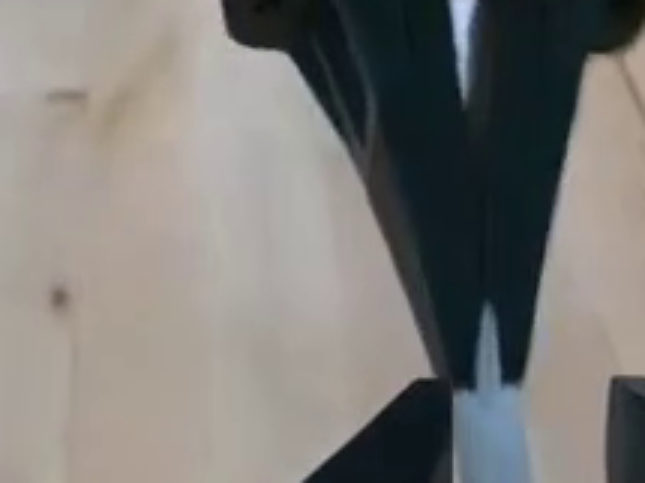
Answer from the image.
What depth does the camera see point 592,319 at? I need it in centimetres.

roughly 32.1 centimetres

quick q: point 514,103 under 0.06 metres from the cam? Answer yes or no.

no

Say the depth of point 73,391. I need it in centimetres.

roughly 31.0 centimetres

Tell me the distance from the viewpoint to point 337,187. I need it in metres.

roughly 0.358 metres

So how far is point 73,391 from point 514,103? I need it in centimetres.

roughly 22.3 centimetres

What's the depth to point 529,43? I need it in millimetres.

roughly 123 millimetres

